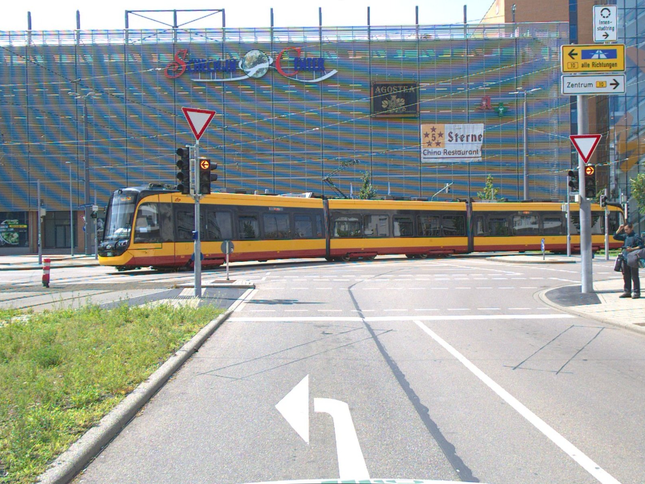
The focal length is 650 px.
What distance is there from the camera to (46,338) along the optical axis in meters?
8.83

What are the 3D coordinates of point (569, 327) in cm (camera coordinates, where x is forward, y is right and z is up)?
(1116, 428, -141)

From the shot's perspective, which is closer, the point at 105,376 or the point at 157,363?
the point at 105,376

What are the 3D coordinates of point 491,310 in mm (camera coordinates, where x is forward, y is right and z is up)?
(13617, 3549, -1370)

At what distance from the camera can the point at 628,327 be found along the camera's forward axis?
11.0 metres

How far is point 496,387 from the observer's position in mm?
6720

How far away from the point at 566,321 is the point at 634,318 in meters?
1.20

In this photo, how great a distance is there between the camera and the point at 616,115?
73464 mm

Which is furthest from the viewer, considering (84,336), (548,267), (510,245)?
(510,245)

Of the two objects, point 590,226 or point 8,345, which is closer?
point 8,345

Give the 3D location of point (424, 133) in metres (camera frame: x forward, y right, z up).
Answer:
(71.14, 11.22, 11.35)

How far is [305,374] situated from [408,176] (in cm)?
6519

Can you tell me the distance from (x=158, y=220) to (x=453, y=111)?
1972 inches

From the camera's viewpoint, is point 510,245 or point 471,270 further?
point 510,245

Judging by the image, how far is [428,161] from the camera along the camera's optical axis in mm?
71141

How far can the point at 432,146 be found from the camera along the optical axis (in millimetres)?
71102

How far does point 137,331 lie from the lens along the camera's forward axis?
9.53m

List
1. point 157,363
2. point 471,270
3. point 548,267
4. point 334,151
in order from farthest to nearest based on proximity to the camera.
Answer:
1. point 334,151
2. point 548,267
3. point 471,270
4. point 157,363

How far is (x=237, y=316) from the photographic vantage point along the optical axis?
12.4 metres

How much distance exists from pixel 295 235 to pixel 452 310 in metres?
20.3

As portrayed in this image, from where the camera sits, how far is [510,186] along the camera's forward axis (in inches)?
2799

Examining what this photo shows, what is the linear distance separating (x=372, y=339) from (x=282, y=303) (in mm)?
5078

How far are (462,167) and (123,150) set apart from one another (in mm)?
37286
